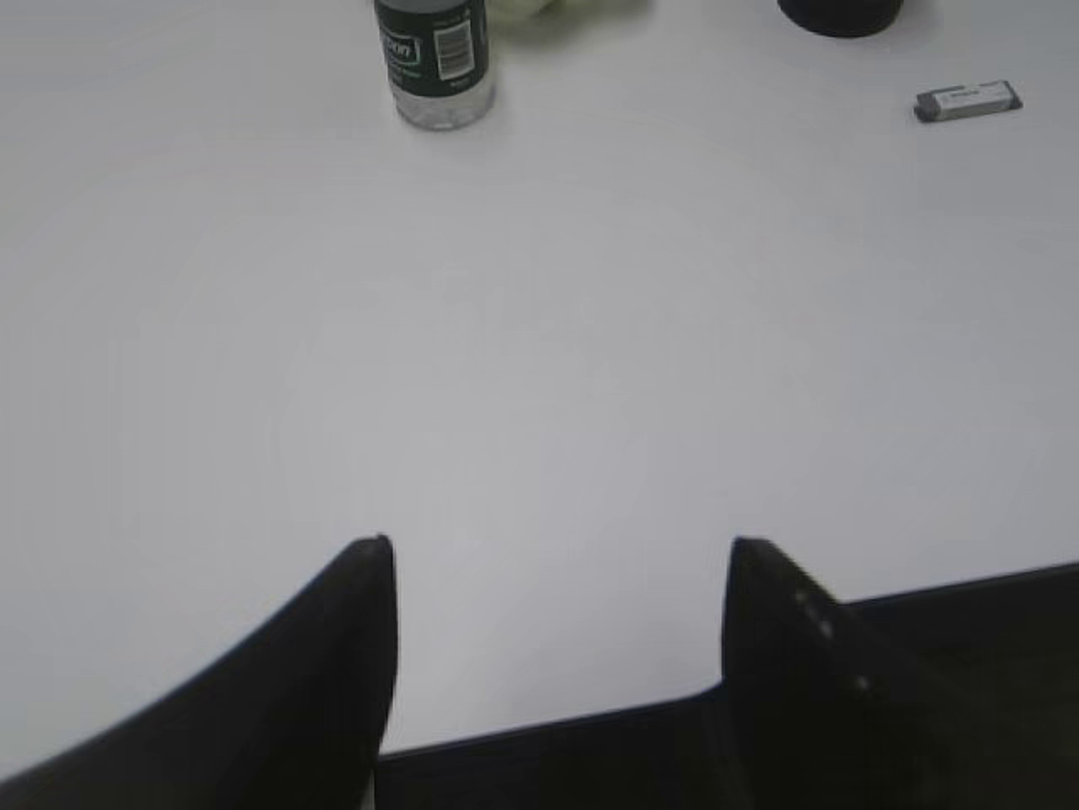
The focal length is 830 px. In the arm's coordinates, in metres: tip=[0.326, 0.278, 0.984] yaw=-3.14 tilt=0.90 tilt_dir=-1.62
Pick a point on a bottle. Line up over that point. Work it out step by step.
Bottle: pixel (432, 37)
Going straight down, the gripper lands at: (509, 764)
Error right in the image ~ -0.051 m
Error up in the image ~ 0.325 m
Image right, in the arm's axes = (cos(yaw), sin(yaw)) = (cos(-3.14), sin(-3.14)) = (-1.000, -0.002)
Image up, in the arm's axes = (-sin(yaw), cos(yaw)) = (0.002, -1.000)
Move = error right * image right + error up * image up = -0.051 * (-1.000, -0.002) + 0.325 * (0.002, -1.000) = (0.052, -0.325) m
New position = tip + move = (0.326, 0.278) + (0.052, -0.325) = (0.378, -0.047) m
Distance to move = sqrt(0.052**2 + (-0.325)**2) = 0.329 m
Lined up before moving (within 0.02 m)? 0.329 >= 0.02, so no
